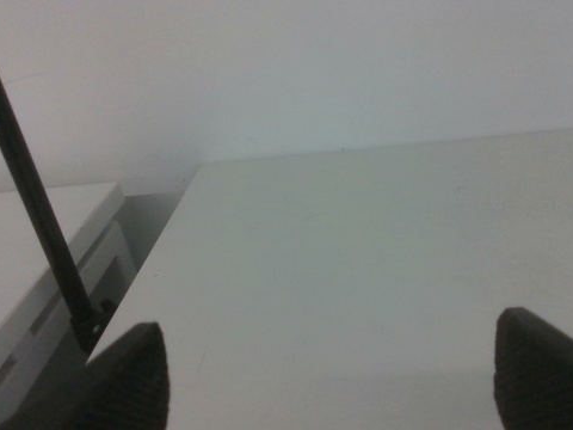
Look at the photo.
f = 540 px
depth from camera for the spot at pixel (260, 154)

64.7 cm

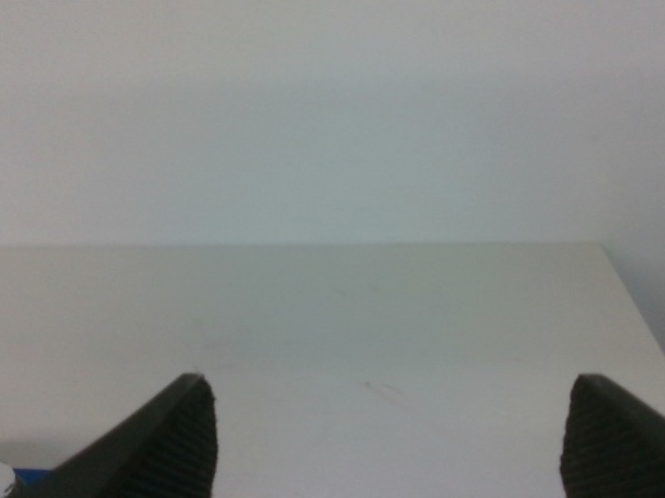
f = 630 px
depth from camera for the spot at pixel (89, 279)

63.3 cm

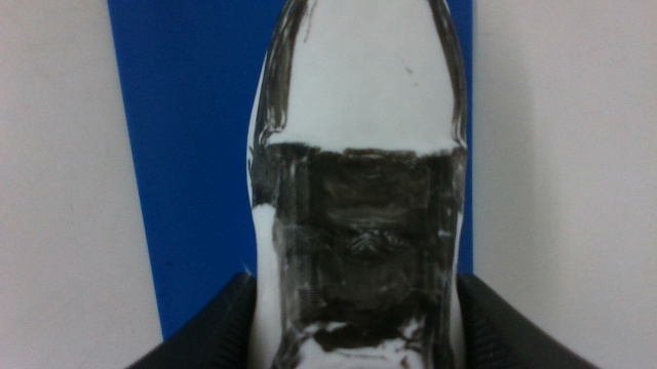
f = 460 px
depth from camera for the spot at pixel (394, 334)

9.2 cm

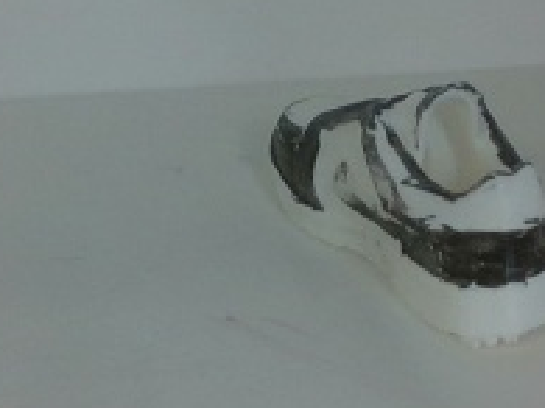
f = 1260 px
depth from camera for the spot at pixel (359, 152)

46.3 cm

